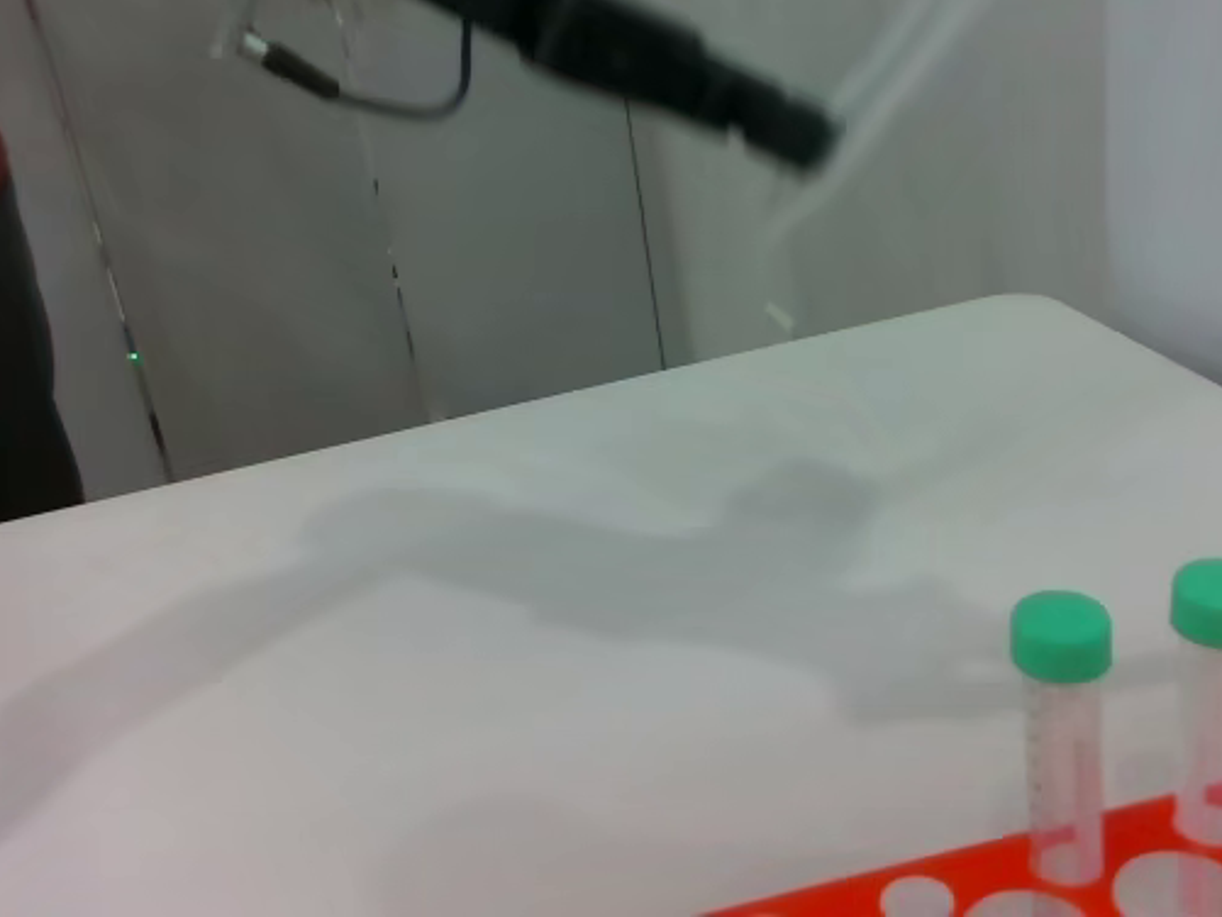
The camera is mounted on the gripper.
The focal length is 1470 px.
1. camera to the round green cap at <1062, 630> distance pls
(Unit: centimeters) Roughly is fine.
38 centimeters
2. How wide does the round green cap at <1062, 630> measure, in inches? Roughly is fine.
1 inch
